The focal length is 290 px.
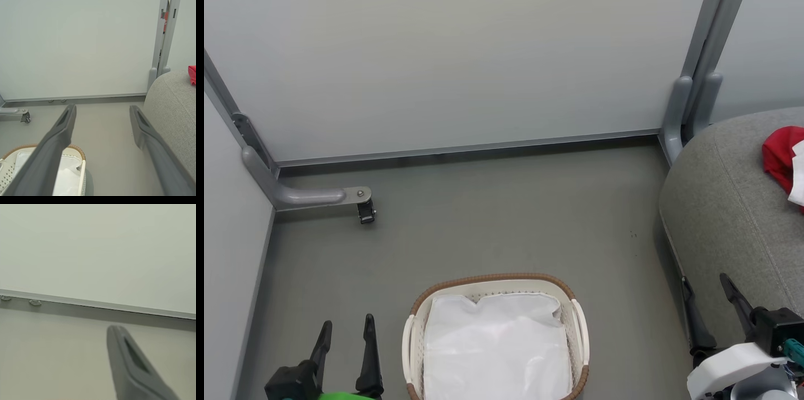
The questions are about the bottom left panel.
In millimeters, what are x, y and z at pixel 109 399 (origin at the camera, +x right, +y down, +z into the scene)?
(30, 233, 693)

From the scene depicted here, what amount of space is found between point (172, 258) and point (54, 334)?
15.09 inches

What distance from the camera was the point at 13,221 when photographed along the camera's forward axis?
0.726 m

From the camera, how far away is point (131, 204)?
755 millimetres

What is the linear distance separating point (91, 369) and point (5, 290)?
334mm

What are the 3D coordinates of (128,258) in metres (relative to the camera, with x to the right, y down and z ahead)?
(0.079, -0.115, 0.832)

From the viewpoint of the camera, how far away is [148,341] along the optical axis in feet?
3.037

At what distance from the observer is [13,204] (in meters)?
0.706

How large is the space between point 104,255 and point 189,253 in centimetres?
22.6

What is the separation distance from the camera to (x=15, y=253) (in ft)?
2.535

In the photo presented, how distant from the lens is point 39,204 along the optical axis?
2.356ft

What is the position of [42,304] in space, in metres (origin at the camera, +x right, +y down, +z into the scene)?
(-0.180, 0.007, 0.952)

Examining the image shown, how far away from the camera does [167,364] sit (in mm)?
861

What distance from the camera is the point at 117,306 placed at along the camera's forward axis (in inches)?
36.00

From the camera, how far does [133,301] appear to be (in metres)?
0.909

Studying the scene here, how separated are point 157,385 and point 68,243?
724 mm

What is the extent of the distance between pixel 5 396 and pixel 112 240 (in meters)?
0.478
